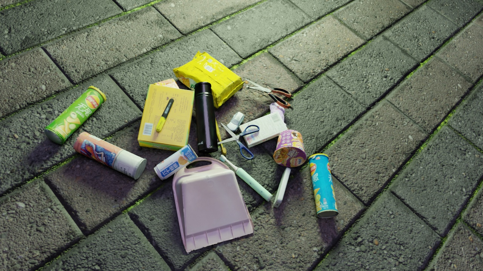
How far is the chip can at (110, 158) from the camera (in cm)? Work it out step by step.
Edge pixels: (76, 139), (143, 170)
Real span across the line of sight: about 23.1 cm
Span in the image = sqrt((143 - 76)^2 + (170 - 139)^2) = 74 px
Focal length: about 350 px
Distance from the camera = focal length * real span / span in the image = 350 * 23.1 / 74 = 109.3 cm
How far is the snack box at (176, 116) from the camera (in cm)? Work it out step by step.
Edge pixels: (171, 87), (161, 149)
Real span across the line of sight: about 21.1 cm
Span in the image = sqrt((171 - 161)^2 + (149 - 87)^2) = 63 px
Distance from the camera = focal length * real span / span in the image = 350 * 21.1 / 63 = 117.2 cm
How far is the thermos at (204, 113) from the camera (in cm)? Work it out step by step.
Edge pixels: (203, 82), (208, 153)
Real span across the line of sight: about 24.9 cm
Span in the image = sqrt((208 - 203)^2 + (153 - 82)^2) = 71 px
Distance from the camera = focal length * real span / span in the image = 350 * 24.9 / 71 = 122.7 cm
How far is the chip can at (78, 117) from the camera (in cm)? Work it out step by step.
Edge pixels: (49, 139), (99, 90)
Real span across the line of sight: about 23.2 cm
Span in the image = sqrt((99 - 49)^2 + (139 - 90)^2) = 70 px
Distance from the camera = focal length * real span / span in the image = 350 * 23.2 / 70 = 116.0 cm
